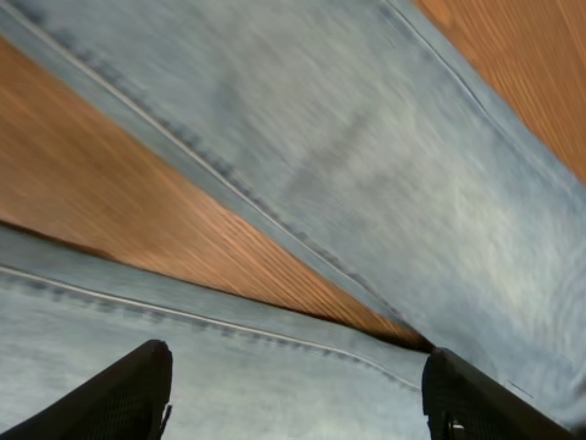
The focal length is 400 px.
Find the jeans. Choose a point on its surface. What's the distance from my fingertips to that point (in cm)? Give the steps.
Where the fingertips would meet: pixel (296, 361), depth ≈ 9.5 cm
Jeans: pixel (311, 103), depth ≈ 25.4 cm
Ahead = object depth - fingertip depth = 25.4 - 9.5 = 15.9 cm
Right of the fingertips ≈ 0.8 cm
Down from the fingertips ≈ -10.9 cm
Distance = √(ahead² + right² + down²) = √(15.9² + 0.8² + (-10.9)²) = 19.3 cm
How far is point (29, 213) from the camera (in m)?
0.207
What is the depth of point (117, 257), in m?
0.230
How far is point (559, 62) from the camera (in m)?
0.330
